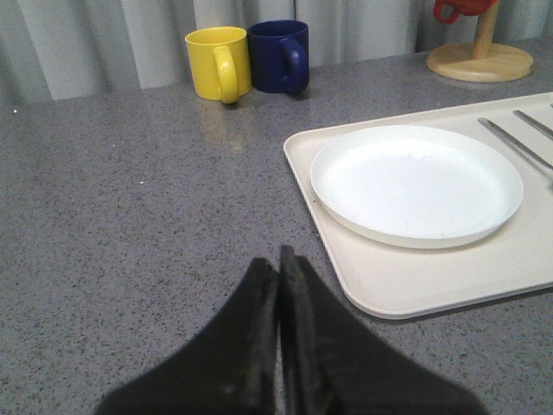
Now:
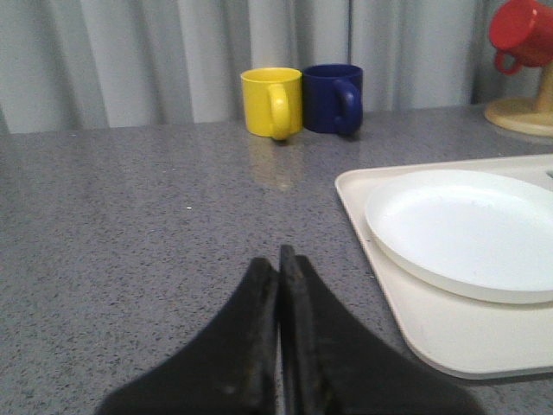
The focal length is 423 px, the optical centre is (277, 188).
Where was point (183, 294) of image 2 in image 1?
[142, 269]
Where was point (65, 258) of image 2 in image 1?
[22, 244]
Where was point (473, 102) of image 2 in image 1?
[416, 50]
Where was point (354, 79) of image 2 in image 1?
[300, 36]
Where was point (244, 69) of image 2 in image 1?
[188, 30]
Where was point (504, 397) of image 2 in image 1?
[425, 330]
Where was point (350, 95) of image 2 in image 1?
[296, 54]
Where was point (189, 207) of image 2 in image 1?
[142, 181]
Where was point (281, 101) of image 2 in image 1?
[227, 64]
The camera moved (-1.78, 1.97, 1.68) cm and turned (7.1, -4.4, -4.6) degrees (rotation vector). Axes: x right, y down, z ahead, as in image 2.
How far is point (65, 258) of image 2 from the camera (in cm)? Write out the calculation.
In image 1: (22, 244)
Lens distortion: small
Corrected for the turn = (22, 244) rotated by (-7.1, 4.4, 4.6) degrees = (54, 276)
Parallax in y = 276 - 258 = 18 px
Pixels from centre = 276 - 188 = 88 px
Depth = (focal length * move down - pixels from centre * move ahead) / parallax = (423 * 1.97 - 88 * 1.68) / 18 = (833.31 - 147.84) / 18 = 685.47 / 18 = 38.1 cm
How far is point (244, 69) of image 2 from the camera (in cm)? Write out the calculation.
In image 1: (188, 30)
Lens distortion: small
Corrected for the turn = (188, 30) rotated by (-7.1, 4.4, 4.6) degrees = (234, 84)
Parallax in y = 84 - 69 = 15 px
Pixels from centre = 84 - 188 = -104 px
Depth = (focal length * move down - pixels from centre * move ahead) / parallax = (423 * 1.97 - (-104) * 1.68) / 15 = (833.31 - (-174.72)) / 15 = 1008.03 / 15 = 67.2 cm
